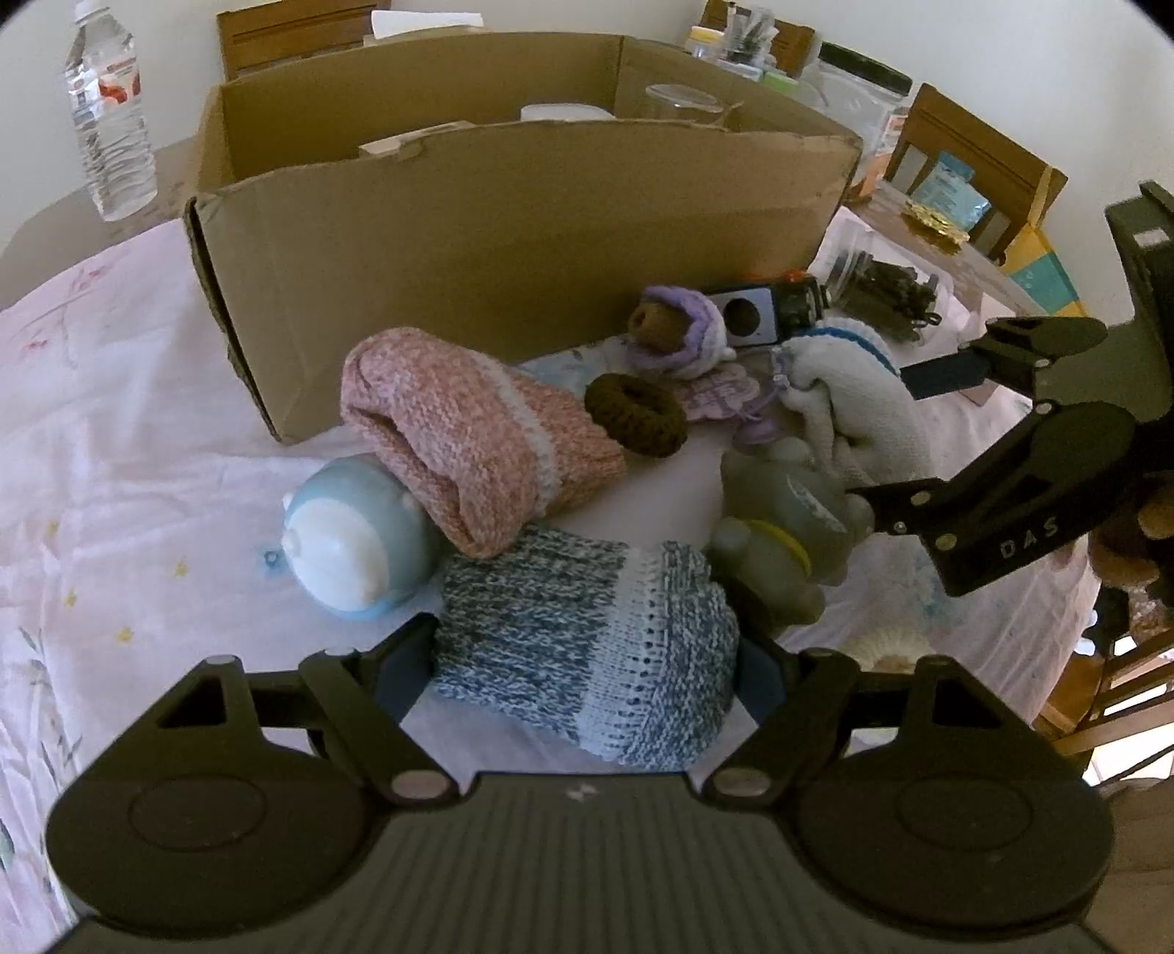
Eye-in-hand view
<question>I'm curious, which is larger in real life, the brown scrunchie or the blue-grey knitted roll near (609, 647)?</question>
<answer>The blue-grey knitted roll.</answer>
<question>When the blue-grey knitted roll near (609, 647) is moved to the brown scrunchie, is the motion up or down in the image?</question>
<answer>Up.</answer>
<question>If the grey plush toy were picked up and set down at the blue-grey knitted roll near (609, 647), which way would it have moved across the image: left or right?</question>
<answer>Left.</answer>
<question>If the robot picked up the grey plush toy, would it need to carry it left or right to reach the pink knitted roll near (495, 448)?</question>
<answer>Left.</answer>
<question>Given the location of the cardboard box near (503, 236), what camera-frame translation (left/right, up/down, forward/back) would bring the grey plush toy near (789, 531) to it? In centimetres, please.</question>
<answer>8.7 centimeters left, 9.5 centimeters up, 1.1 centimeters forward.</answer>
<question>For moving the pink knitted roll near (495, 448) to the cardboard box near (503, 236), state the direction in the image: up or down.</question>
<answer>Up.</answer>
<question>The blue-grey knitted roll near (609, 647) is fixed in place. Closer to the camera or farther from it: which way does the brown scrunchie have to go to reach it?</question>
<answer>Closer.</answer>
